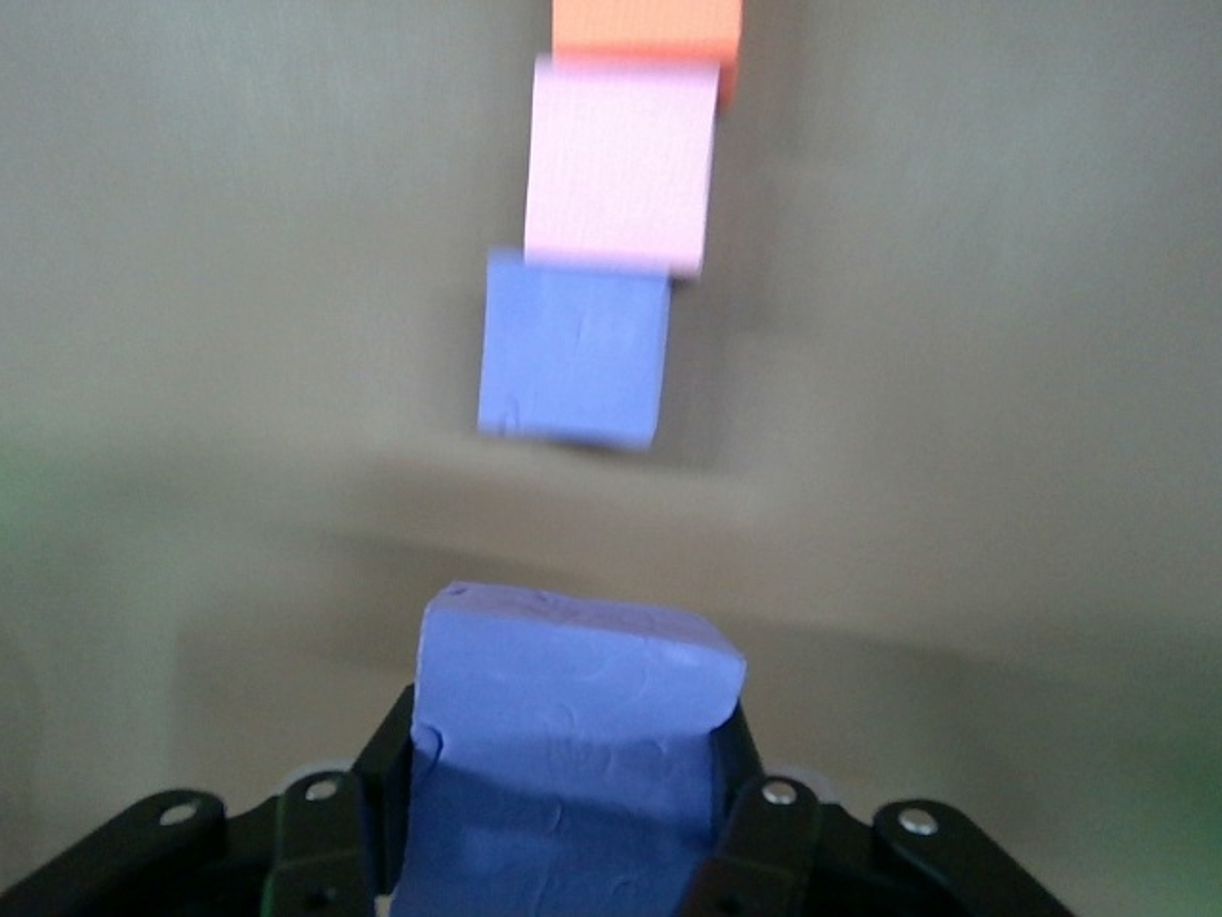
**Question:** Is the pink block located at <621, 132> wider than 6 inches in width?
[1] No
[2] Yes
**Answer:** [1]

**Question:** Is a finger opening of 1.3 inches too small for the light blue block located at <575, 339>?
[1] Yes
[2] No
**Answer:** [1]

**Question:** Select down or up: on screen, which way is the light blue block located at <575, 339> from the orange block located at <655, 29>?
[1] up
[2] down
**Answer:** [2]

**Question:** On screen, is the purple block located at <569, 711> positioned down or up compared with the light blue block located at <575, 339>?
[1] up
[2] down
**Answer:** [2]

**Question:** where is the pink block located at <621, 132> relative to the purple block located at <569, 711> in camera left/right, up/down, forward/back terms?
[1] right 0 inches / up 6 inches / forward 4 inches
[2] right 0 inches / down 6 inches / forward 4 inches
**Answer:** [1]

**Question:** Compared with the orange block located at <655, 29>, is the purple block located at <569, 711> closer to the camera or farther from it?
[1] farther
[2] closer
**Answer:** [2]

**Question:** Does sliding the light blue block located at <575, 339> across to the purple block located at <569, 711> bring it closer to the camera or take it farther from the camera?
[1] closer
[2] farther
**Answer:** [1]

